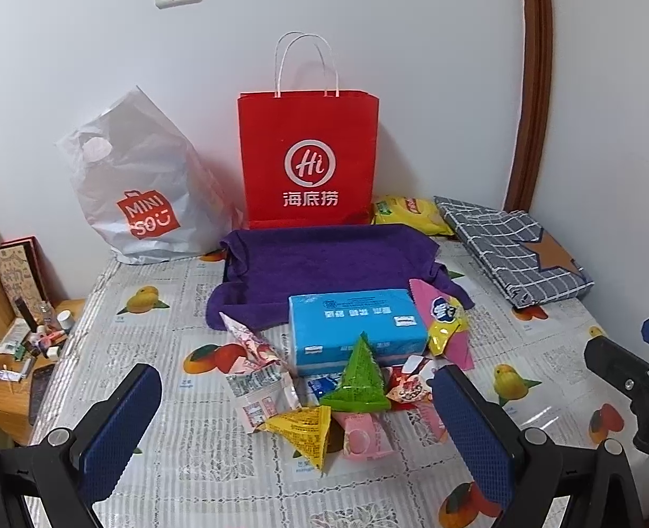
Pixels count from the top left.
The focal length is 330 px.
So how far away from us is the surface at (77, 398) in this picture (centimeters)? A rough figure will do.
29

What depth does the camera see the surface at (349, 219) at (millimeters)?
591

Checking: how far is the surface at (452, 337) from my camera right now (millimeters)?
361

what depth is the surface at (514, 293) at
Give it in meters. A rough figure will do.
0.46

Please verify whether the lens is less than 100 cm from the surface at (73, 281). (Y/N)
Y

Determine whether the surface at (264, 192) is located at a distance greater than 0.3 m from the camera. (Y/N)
Y

